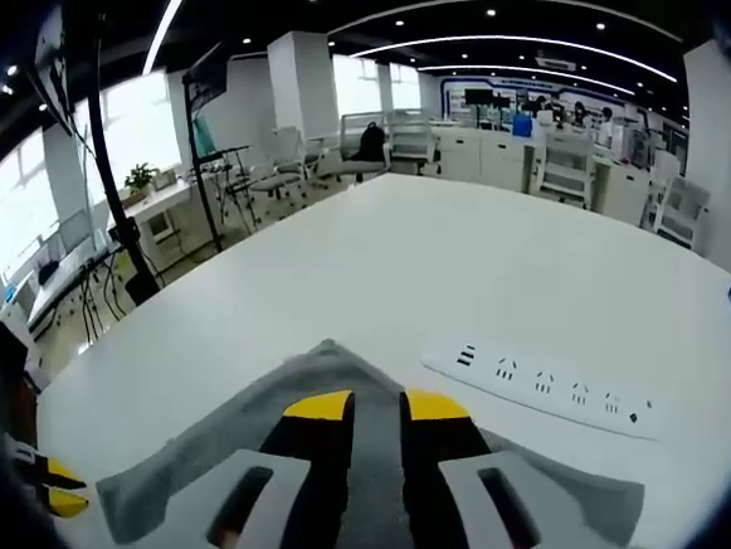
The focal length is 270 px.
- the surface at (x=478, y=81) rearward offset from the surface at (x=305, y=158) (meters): 1.71
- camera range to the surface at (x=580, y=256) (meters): 0.35
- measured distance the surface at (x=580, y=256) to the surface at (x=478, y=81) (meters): 6.93
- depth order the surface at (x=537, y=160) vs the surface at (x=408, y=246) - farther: surface at (x=537, y=160)
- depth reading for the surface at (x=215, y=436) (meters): 0.18
